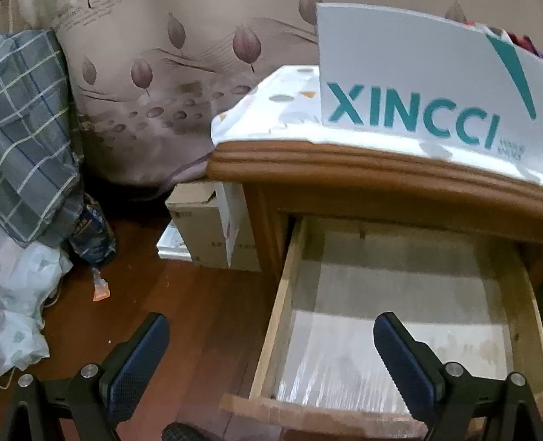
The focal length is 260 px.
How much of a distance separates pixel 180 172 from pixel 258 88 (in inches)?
12.16

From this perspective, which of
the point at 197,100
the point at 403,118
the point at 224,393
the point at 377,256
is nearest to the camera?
the point at 403,118

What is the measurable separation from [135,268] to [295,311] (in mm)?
648

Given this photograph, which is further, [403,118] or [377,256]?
[377,256]

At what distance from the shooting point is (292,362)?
0.924 feet

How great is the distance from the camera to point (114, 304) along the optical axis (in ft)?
2.200

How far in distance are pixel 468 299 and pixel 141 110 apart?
2.673 ft

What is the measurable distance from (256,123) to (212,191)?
15.39 inches

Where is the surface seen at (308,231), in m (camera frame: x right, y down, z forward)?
(0.060, 0.018, 0.420)

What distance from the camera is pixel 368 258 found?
378 mm

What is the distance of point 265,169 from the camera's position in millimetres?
207

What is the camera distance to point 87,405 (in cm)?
4.5

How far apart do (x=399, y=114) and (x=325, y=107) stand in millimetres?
65

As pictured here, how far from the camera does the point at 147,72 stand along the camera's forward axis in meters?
0.524

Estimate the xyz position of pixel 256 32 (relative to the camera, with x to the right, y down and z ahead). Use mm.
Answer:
(-32, -398, 448)

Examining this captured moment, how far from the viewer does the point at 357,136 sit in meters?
0.205

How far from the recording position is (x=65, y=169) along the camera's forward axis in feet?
2.028

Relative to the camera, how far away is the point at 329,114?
8.54 inches

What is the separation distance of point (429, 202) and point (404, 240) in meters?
0.201

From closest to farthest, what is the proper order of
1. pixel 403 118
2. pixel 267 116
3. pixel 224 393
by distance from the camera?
pixel 403 118 → pixel 267 116 → pixel 224 393

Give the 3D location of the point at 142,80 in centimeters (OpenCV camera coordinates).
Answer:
(-32.4, -36.2, 53.8)

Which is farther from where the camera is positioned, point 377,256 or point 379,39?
point 377,256
